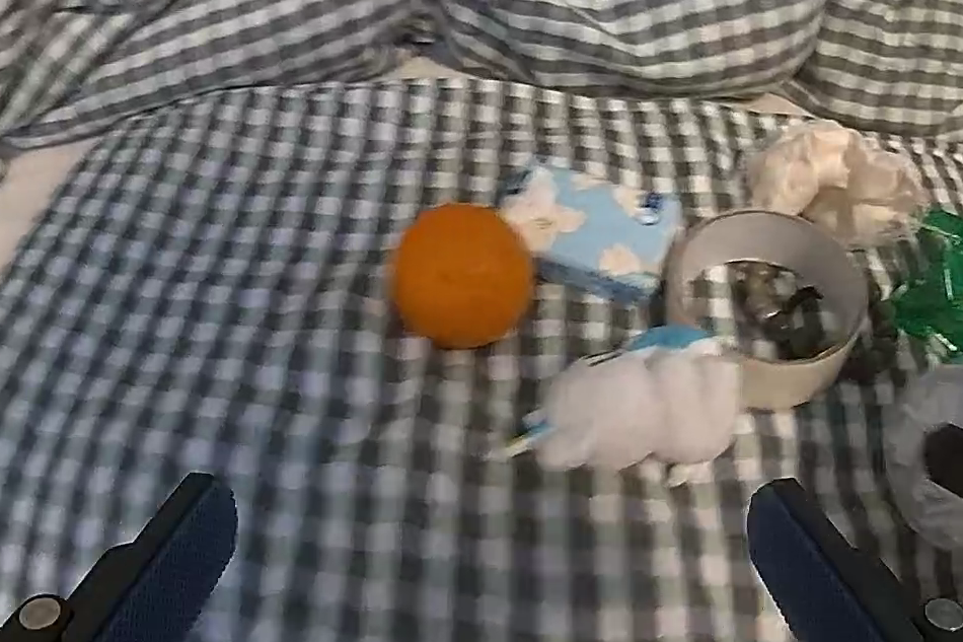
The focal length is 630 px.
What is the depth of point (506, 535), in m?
0.196
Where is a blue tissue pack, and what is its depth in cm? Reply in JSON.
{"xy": [601, 237], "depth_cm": 26.0}
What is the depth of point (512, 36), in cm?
34.2
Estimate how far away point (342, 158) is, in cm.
32.3
